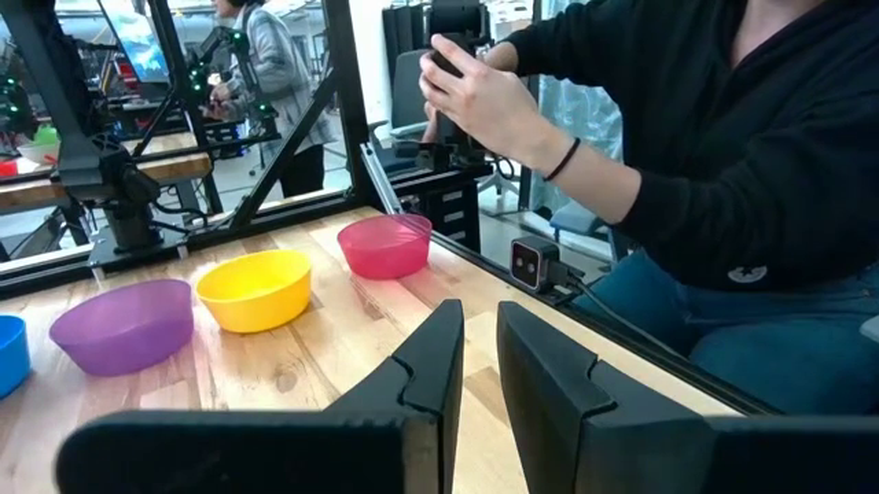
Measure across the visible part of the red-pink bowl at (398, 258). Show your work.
Real span ≈ 10.7 cm
Edge pixels: (342, 251), (429, 244)
Span in pixels = √((429 − 342)² + (251 − 244)²) = 87 px
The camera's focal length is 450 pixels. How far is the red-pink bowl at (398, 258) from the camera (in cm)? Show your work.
Depth = focal length × real span ÷ span in pixels = 450 × 10.7 ÷ 87 = 55.3 cm
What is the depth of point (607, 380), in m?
0.066
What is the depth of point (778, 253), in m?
0.397
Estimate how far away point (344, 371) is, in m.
0.374
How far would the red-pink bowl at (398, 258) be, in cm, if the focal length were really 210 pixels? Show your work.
Depth = focal length × real span ÷ span in pixels = 210 × 10.7 ÷ 87 = 25.8 cm
